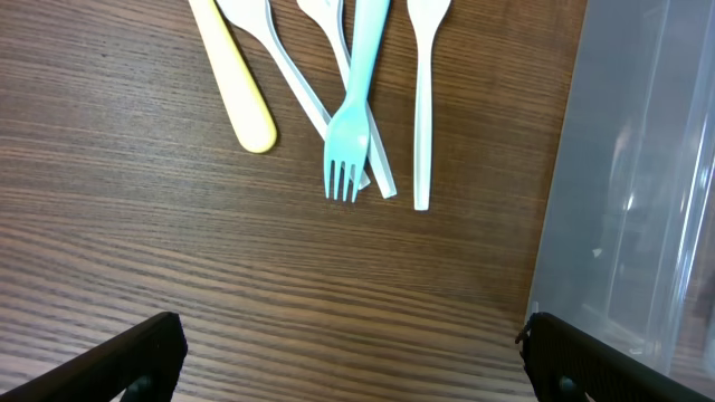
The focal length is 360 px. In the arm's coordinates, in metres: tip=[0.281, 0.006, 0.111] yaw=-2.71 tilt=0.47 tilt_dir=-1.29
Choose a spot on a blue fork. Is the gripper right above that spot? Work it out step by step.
Blue fork: at (349, 127)
Where the gripper would land: (340, 258)
Gap right in the image ≈ 0.003 m
Gap up in the image ≈ 0.077 m
Image right, in the arm's axes = (cos(yaw), sin(yaw)) = (cos(-2.71), sin(-2.71)) = (-0.908, -0.418)
Image up, in the arm's axes = (-sin(yaw), cos(yaw)) = (0.418, -0.908)
Move = gap right × image right + gap up × image up = 0.003 × (-0.908, -0.418) + 0.077 × (0.418, -0.908) = (0.029, -0.071) m
Goal = tip + move = (0.281, 0.006) + (0.029, -0.071) = (0.310, -0.065) m
Length of the move = √(0.029² + (-0.071)²) = 0.077 m
Lined up (within 0.02 m)? 0.077 ≥ 0.02, so no
